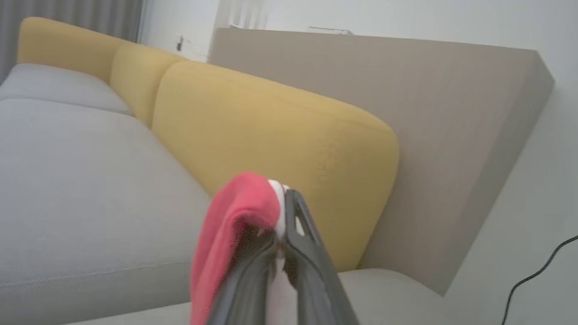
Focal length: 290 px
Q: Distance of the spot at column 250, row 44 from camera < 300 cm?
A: Yes
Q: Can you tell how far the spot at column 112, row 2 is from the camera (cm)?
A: 283.9 cm
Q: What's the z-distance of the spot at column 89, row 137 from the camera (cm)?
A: 85.0 cm
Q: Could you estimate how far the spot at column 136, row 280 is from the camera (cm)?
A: 45.2 cm
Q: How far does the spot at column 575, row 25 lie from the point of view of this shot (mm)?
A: 724 mm
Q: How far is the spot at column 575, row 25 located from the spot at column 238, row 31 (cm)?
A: 128.0 cm
